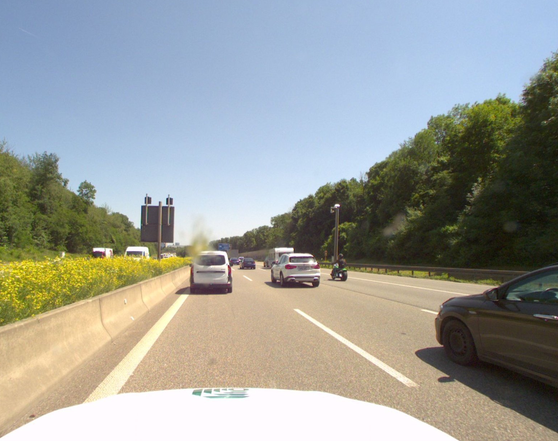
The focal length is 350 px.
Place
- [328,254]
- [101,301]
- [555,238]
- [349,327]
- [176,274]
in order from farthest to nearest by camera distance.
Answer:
[328,254], [555,238], [176,274], [349,327], [101,301]

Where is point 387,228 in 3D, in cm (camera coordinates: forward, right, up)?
(4784, 1328, -130)

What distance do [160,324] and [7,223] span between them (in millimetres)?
55309

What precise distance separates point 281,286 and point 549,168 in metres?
20.0

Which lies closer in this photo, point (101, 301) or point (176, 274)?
point (101, 301)

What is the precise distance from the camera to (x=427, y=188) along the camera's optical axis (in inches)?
1783

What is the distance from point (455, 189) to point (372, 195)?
1853cm

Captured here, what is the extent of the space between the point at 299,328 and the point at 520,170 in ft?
87.3

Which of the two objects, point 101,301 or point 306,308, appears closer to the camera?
point 101,301

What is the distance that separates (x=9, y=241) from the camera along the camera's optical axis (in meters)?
47.3

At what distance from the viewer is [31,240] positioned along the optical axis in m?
52.7

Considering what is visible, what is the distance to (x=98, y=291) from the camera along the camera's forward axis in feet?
19.8

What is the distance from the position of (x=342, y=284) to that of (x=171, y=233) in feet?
31.6

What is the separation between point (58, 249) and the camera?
63.1 metres

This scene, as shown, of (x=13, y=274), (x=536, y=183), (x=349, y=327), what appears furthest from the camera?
(x=536, y=183)

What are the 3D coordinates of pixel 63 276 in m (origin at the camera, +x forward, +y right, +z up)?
(5.41, -3.71, -0.94)

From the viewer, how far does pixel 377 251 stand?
51.1m

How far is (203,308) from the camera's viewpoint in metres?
9.96

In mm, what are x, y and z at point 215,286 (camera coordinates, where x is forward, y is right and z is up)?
(13577, -2584, -2597)

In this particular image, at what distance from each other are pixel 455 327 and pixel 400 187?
45199 millimetres

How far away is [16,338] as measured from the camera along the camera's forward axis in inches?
122

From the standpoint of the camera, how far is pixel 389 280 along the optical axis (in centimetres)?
2210

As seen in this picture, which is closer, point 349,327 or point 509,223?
point 349,327
